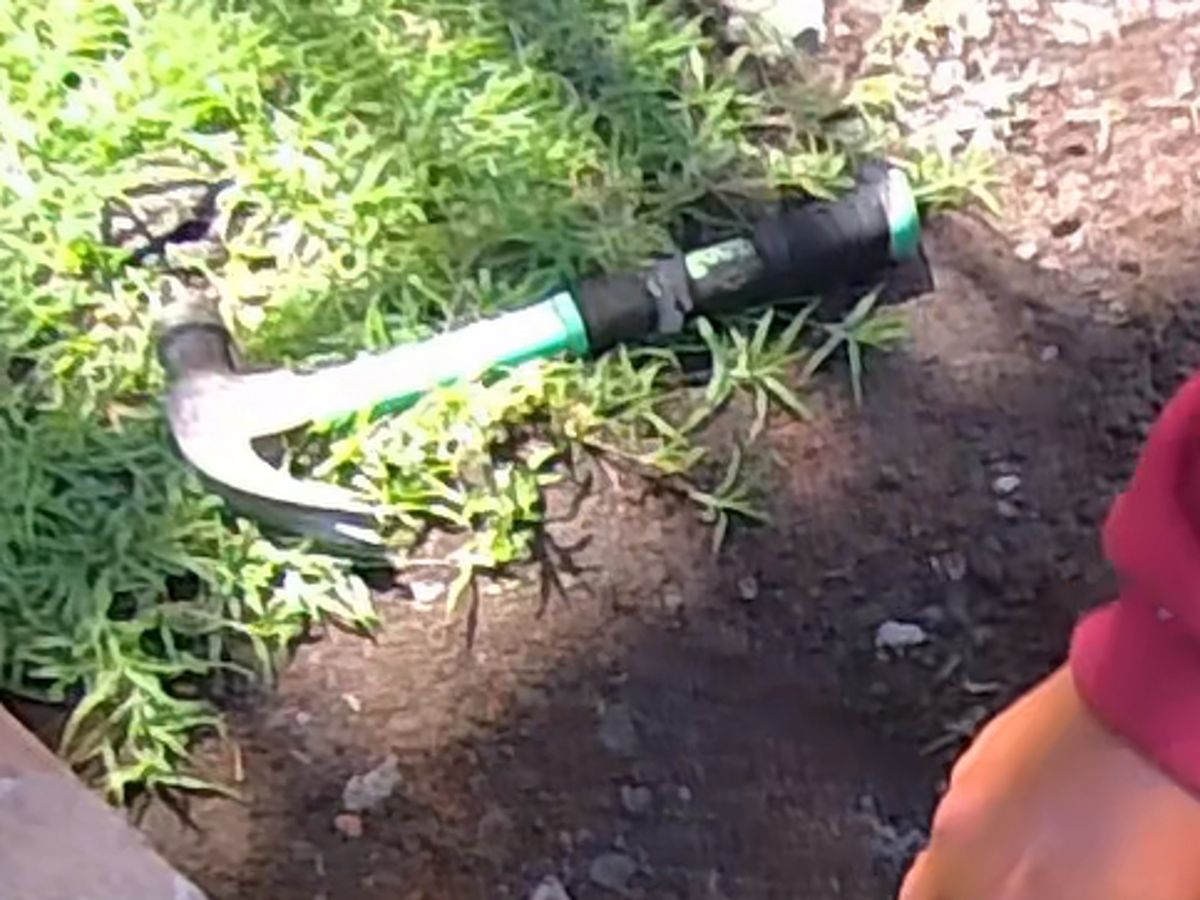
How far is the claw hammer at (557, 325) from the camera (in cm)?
62.8
